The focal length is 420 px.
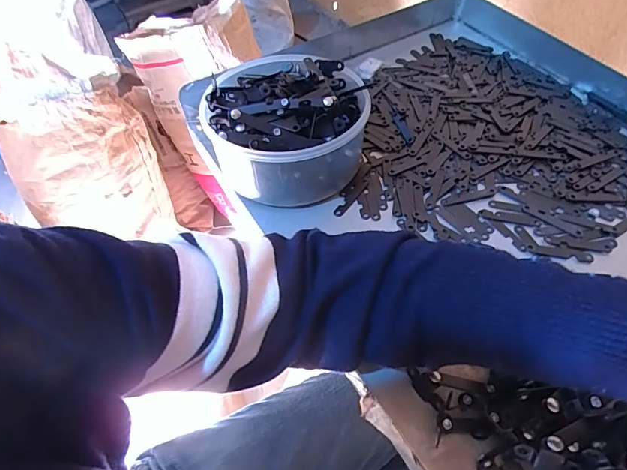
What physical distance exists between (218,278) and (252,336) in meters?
0.037

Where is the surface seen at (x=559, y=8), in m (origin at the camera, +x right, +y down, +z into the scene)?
(0.732, -0.672, 1.220)

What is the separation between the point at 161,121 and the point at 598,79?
1130 mm

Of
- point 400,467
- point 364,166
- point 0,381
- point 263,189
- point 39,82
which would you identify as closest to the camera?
point 0,381

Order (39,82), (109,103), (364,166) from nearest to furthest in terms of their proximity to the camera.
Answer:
(364,166)
(109,103)
(39,82)

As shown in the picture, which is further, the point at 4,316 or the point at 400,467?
the point at 400,467

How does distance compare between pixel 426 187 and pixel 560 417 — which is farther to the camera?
pixel 426 187

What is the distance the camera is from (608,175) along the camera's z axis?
379mm

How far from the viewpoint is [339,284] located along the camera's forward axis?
23.4 centimetres

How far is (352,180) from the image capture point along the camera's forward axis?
1.302 ft

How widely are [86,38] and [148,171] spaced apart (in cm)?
55.2

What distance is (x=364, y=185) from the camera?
399mm

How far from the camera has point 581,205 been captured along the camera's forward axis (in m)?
0.363

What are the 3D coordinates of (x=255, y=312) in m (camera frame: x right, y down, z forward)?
(-0.031, 0.042, 0.226)

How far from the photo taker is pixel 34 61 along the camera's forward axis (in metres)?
1.128

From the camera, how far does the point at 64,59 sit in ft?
3.751

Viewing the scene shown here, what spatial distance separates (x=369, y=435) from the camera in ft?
1.508

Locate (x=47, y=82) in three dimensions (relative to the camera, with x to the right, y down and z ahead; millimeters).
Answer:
(-717, -413, 1164)

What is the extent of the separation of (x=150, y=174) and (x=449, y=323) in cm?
106.1

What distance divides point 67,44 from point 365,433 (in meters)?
1.221

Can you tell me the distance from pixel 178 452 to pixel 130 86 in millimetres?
1231

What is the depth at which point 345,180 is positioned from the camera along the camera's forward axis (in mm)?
394

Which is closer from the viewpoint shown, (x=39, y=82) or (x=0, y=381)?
(x=0, y=381)
